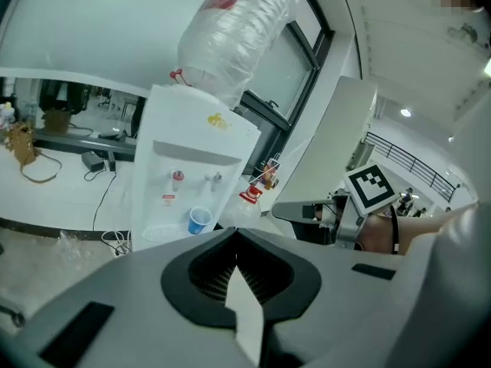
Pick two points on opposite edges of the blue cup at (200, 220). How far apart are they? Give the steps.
Real size: about 7.7 cm
Edges: (188, 220), (212, 220)
Apparent size = 212 - 188 = 24 px
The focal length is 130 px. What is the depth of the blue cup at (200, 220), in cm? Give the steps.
Distance = focal length * real size / apparent size = 130 * 7.7 / 24 = 41.7 cm
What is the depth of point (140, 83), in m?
0.59
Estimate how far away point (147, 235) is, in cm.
33.0
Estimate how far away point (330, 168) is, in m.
1.11
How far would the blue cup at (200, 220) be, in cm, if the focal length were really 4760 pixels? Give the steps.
Distance = focal length * real size / apparent size = 4760 * 7.7 / 24 = 1527.2 cm
